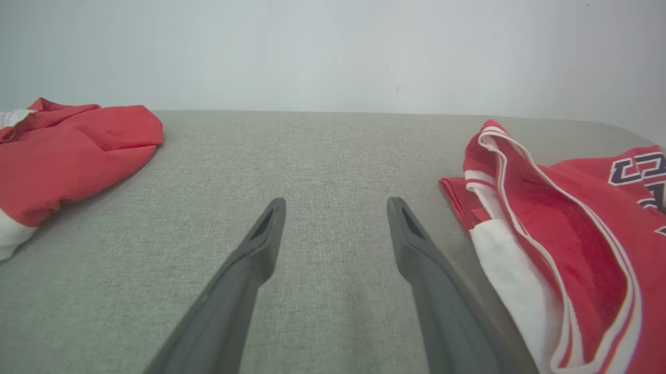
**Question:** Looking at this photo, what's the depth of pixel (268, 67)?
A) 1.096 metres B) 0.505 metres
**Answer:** B

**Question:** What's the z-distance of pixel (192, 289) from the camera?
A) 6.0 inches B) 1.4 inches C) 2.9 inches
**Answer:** A

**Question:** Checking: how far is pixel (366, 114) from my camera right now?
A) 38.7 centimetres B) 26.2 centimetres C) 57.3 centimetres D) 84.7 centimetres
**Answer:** A

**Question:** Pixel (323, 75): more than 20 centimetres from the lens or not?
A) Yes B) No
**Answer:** A

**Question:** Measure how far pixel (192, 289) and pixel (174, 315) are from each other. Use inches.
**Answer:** 0.6 inches

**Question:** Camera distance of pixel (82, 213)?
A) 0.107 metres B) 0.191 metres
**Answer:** B

